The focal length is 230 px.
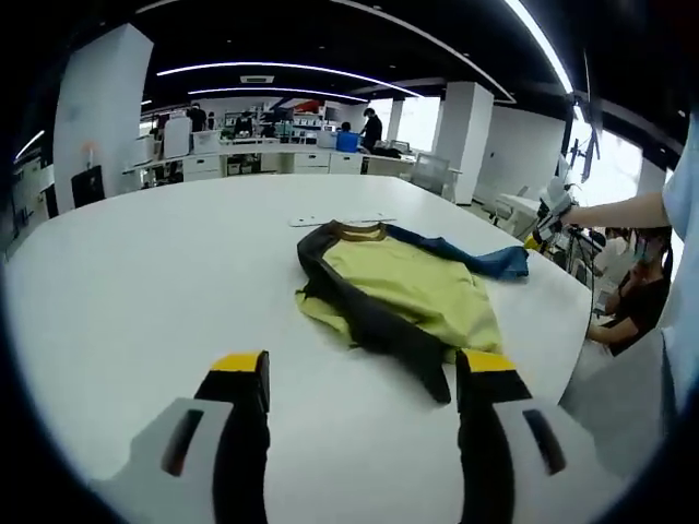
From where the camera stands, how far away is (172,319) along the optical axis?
22.0 cm

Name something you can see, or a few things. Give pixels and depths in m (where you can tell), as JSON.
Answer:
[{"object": "wide white tabletop", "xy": [142, 273]}, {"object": "seated person", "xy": [646, 288]}, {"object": "white pillar", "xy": [472, 140], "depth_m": 3.651}]

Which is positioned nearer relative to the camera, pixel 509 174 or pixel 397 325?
pixel 397 325

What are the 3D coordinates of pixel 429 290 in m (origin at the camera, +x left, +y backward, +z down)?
(-0.109, -0.348, 0.055)

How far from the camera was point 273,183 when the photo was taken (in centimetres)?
81.8

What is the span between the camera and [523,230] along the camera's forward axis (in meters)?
2.027

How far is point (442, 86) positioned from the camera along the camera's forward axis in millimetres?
4199

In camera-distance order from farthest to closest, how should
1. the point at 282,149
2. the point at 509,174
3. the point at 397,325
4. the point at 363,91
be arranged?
the point at 363,91 → the point at 509,174 → the point at 282,149 → the point at 397,325

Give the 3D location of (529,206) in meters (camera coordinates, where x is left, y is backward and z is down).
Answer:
(-1.622, -1.744, -0.472)

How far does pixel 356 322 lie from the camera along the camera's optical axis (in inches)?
10.02

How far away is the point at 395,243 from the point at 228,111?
23.567 feet

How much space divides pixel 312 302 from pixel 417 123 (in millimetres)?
6391

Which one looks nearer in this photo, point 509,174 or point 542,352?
point 542,352

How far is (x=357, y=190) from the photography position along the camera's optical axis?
867mm

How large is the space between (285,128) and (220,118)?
7.558 feet

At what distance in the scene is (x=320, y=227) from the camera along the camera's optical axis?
45.2 cm

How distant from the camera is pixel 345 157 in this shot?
7.992 ft

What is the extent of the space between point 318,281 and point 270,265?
0.115 meters
